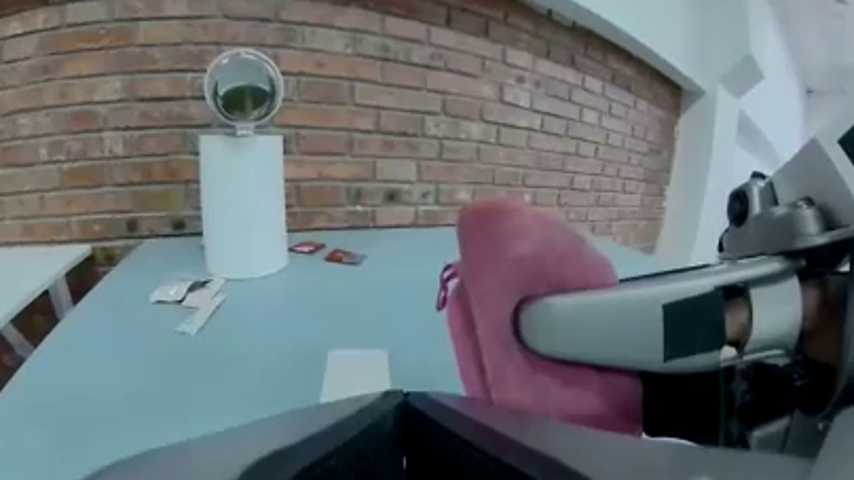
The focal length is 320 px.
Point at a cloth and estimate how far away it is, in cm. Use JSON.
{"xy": [495, 275], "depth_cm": 13.7}
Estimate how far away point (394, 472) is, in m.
0.094
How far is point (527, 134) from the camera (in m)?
0.907
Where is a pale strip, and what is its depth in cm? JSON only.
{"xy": [354, 373], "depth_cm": 28.4}
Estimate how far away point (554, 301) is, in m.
0.114
